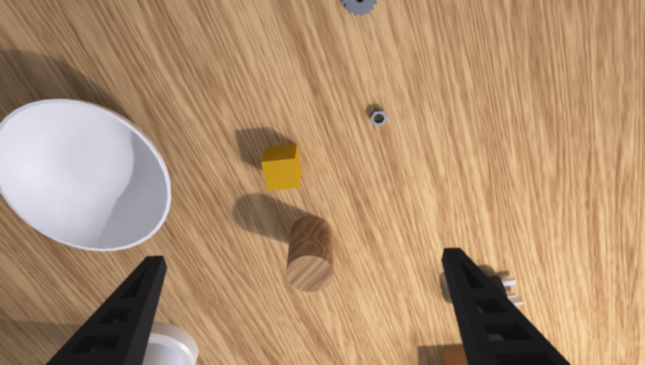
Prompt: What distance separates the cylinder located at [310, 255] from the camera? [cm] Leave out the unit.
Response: 40.0

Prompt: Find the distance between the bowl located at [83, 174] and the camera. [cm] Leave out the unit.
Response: 42.5

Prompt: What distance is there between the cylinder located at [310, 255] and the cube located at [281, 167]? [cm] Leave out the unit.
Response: 8.0

